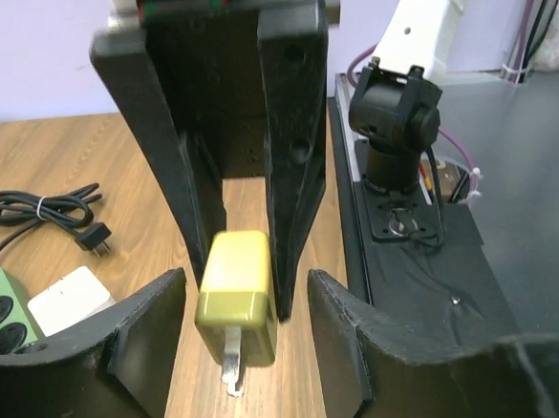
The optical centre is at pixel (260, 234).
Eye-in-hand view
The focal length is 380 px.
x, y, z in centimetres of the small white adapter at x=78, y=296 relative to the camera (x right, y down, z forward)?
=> [-16.3, 5.6, 33.3]
